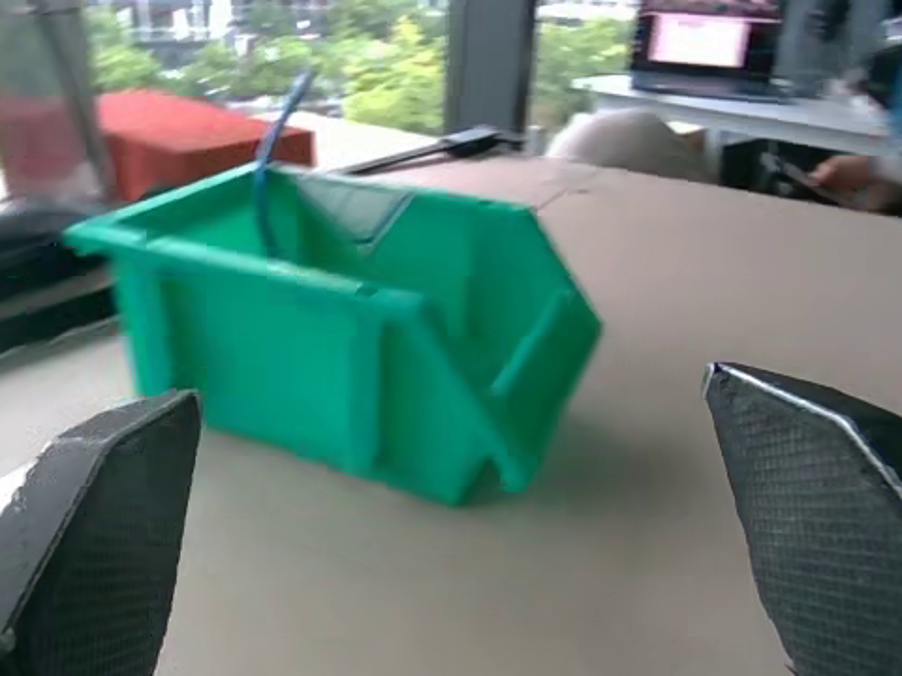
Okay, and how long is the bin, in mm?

approximately 207 millimeters

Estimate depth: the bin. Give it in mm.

approximately 241 millimeters

